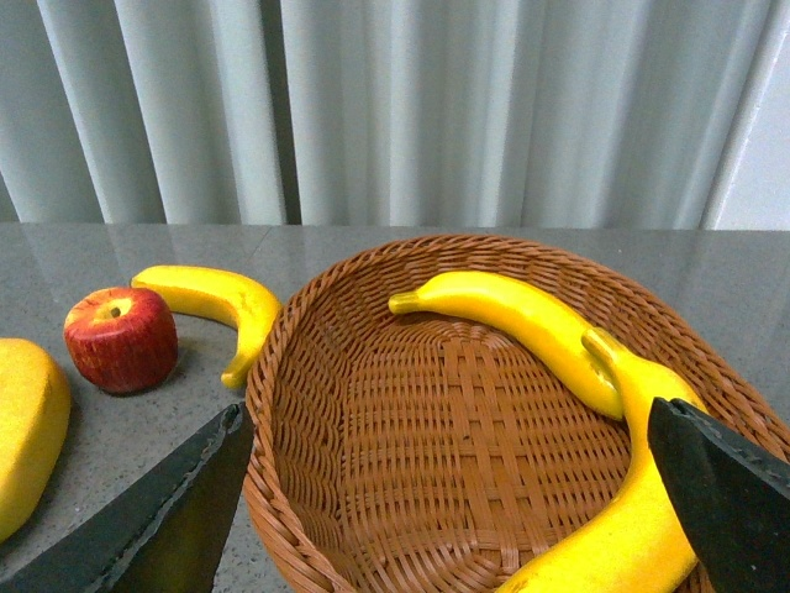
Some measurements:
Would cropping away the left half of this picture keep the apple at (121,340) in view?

no

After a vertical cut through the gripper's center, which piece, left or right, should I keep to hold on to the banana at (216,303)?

left

